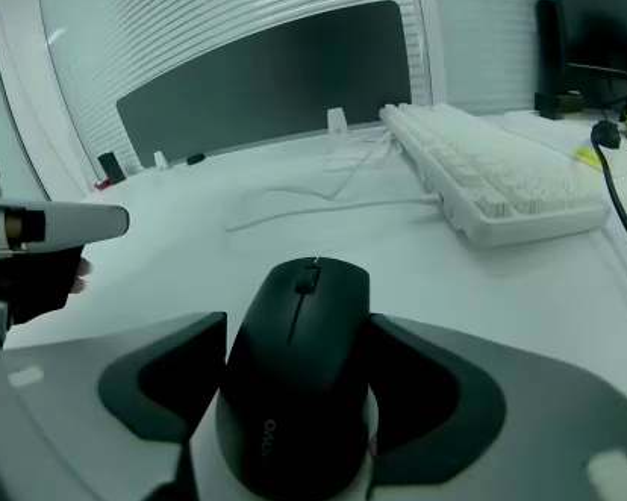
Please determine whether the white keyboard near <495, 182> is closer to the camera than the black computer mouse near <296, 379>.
No
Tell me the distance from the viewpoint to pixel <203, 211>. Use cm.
29 cm
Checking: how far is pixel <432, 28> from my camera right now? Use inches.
11 in
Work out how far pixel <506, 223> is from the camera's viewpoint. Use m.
0.12 m
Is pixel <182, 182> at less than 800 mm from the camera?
Yes
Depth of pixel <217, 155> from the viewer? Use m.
0.54 m
